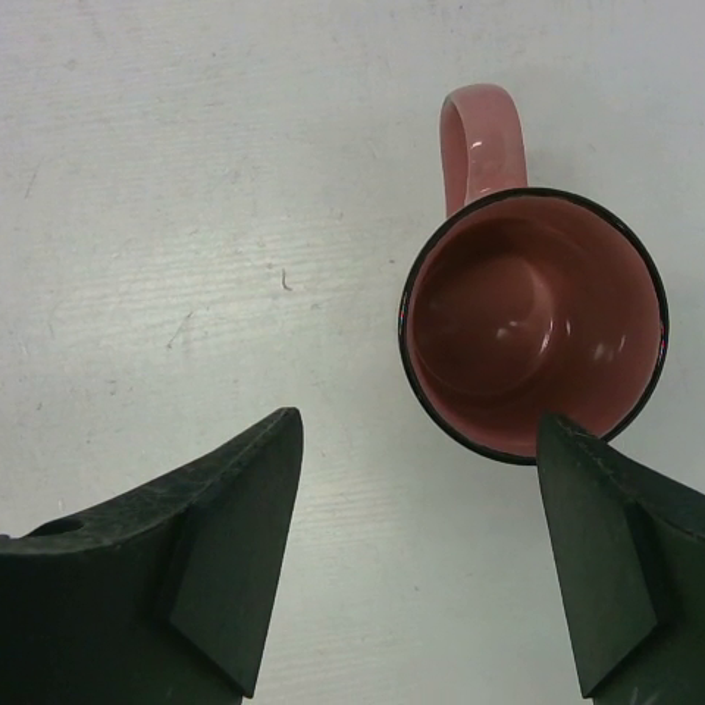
Input: Lateral offset direction of the pink mug at column 533, row 323 relative to the TCP: left or right?
(a) right
(b) left
Output: (a)
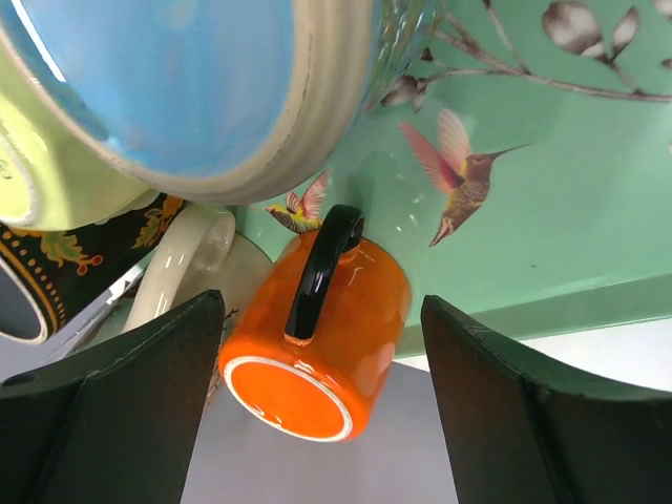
Input: Lateral offset direction of the green bird-printed tray at column 546, row 210 relative to the TCP: left or right?
(a) right
(b) left
Output: (a)
